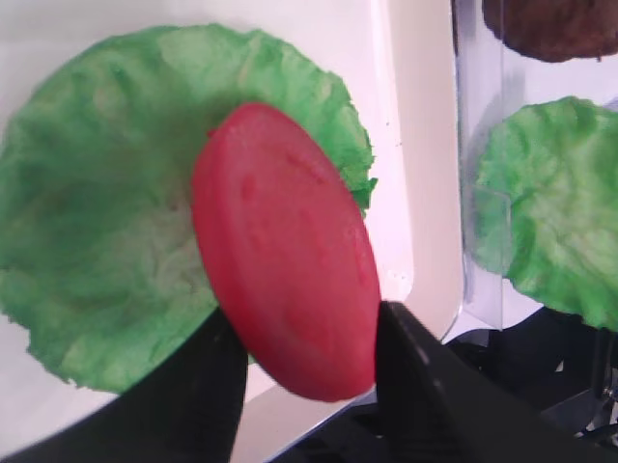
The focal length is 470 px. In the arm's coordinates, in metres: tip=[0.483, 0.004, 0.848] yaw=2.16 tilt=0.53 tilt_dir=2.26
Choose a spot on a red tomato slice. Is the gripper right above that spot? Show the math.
Red tomato slice: at (284, 240)
Where the gripper would land: (314, 319)
Gap right in the picture ≈ -0.008 m
Gap up in the picture ≈ 0.024 m
Picture right, in the arm's axes = (cos(yaw), sin(yaw)) = (cos(2.16), sin(2.16)) = (-0.556, 0.831)
Picture up, in the arm's axes = (-sin(yaw), cos(yaw)) = (-0.831, -0.556)
Move = gap right · picture right + gap up · picture up = -0.008 · (-0.556, 0.831) + 0.024 · (-0.831, -0.556) = (-0.015, -0.020) m
New position = tip + move = (0.483, 0.004) + (-0.015, -0.020) = (0.468, -0.016) m
Length of the move = √((-0.015)² + (-0.020)²) = 0.025 m
Lined up (within 0.02 m)? 0.025 ≥ 0.02, so no
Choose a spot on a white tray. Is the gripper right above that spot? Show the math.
White tray: at (389, 47)
Where the gripper would land: (314, 319)
Gap right in the picture ≈ 0.073 m
Gap up in the picture ≈ 0.066 m
Picture right, in the arm's axes = (cos(yaw), sin(yaw)) = (cos(2.16), sin(2.16)) = (-0.556, 0.831)
Picture up, in the arm's axes = (-sin(yaw), cos(yaw)) = (-0.831, -0.556)
Move = gap right · picture right + gap up · picture up = 0.073 · (-0.556, 0.831) + 0.066 · (-0.831, -0.556) = (-0.095, 0.024) m
New position = tip + move = (0.483, 0.004) + (-0.095, 0.024) = (0.388, 0.028) m
Length of the move = √((-0.095)² + 0.024²) = 0.098 m
Lined up (within 0.02 m)? 0.098 ≥ 0.02, so no
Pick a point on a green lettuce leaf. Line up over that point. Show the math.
Green lettuce leaf: at (550, 158)
Where the gripper would land: (314, 319)
Gap right in the picture ≈ 0.150 m
Gap up in the picture ≈ 0.018 m
Picture right, in the arm's axes = (cos(yaw), sin(yaw)) = (cos(2.16), sin(2.16)) = (-0.556, 0.831)
Picture up, in the arm's axes = (-sin(yaw), cos(yaw)) = (-0.831, -0.556)
Move = gap right · picture right + gap up · picture up = 0.150 · (-0.556, 0.831) + 0.018 · (-0.831, -0.556) = (-0.098, 0.115) m
New position = tip + move = (0.483, 0.004) + (-0.098, 0.115) = (0.385, 0.119) m
Length of the move = √((-0.098)² + 0.115²) = 0.151 m
Lined up before the move (within 0.02 m)? 0.151 ≥ 0.02, so no
